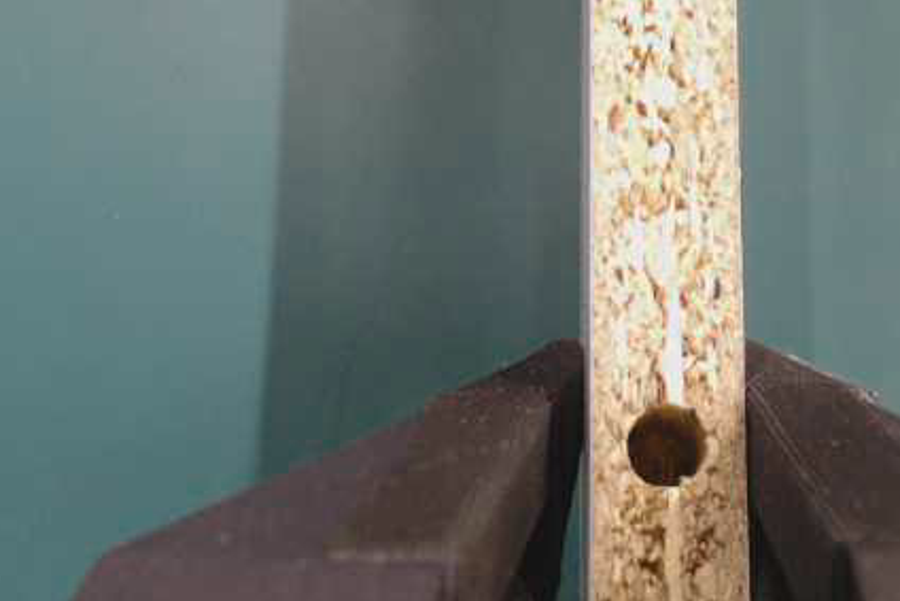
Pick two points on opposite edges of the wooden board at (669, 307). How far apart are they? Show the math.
Physical size: about 1.7 cm
Opposite edges: (586, 307), (743, 307)
Size in pixels = 743 - 586 = 157 px
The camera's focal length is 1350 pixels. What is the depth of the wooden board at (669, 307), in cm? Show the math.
Distance from the camera = focal length * physical size / size in pixels = 1350 * 1.7 / 157 = 14.6 cm
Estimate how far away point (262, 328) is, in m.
0.182
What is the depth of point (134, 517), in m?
0.176
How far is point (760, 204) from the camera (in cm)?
18.9
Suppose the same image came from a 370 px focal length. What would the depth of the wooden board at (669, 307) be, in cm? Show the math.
Distance from the camera = focal length * physical size / size in pixels = 370 * 1.7 / 157 = 4.0 cm
